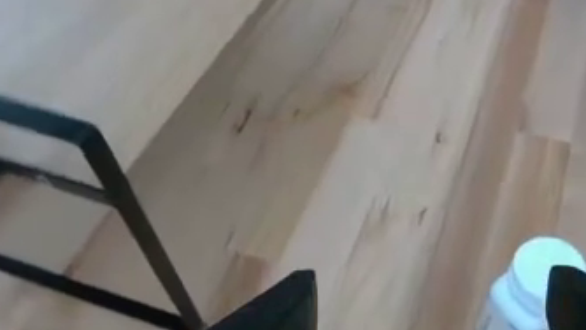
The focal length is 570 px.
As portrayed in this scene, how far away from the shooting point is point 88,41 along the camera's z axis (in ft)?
1.028

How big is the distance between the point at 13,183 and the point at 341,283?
0.847ft

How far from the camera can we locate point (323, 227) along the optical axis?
1.321 ft

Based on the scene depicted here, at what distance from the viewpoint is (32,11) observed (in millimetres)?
333

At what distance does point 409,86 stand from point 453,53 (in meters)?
0.061

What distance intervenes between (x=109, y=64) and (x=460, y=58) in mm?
319

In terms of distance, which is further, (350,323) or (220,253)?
(220,253)

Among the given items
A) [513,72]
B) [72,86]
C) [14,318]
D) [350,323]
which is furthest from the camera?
[513,72]

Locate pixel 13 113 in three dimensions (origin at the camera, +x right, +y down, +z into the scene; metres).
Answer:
(-0.104, -0.019, 0.235)

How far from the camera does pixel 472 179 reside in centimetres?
41.6

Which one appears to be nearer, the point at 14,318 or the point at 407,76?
the point at 14,318

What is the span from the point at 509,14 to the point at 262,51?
0.242 meters

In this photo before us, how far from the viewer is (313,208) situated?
16.30 inches

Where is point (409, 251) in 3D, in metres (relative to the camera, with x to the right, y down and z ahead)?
(0.081, 0.060, 0.383)

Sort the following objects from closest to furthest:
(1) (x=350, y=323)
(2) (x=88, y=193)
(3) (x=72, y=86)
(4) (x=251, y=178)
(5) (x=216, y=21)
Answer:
(2) (x=88, y=193), (3) (x=72, y=86), (5) (x=216, y=21), (1) (x=350, y=323), (4) (x=251, y=178)

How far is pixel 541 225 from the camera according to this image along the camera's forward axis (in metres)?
0.385

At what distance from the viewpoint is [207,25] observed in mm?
316

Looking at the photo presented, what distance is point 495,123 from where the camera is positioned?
0.451 metres

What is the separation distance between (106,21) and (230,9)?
0.065m

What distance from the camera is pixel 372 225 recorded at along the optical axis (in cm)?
40.0

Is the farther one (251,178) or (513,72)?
(513,72)

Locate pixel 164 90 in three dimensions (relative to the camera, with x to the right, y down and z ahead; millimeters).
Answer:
(-60, -35, 286)

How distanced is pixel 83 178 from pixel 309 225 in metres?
0.185
